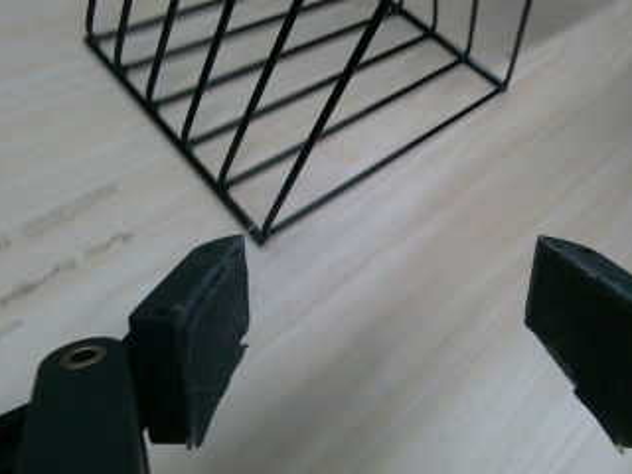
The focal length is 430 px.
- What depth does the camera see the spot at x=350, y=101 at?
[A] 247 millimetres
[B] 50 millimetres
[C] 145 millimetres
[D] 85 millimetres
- A
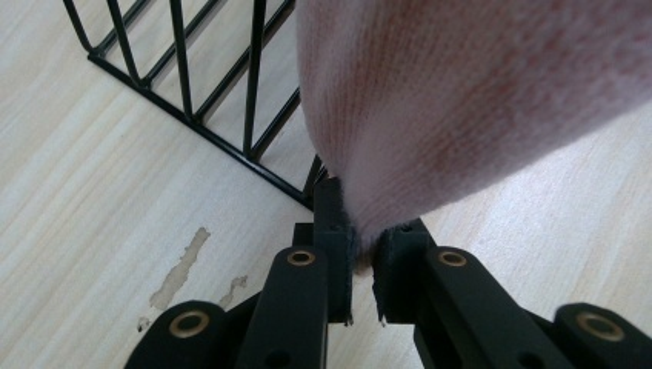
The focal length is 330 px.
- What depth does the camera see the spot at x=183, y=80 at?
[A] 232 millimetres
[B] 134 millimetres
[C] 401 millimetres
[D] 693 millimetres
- B
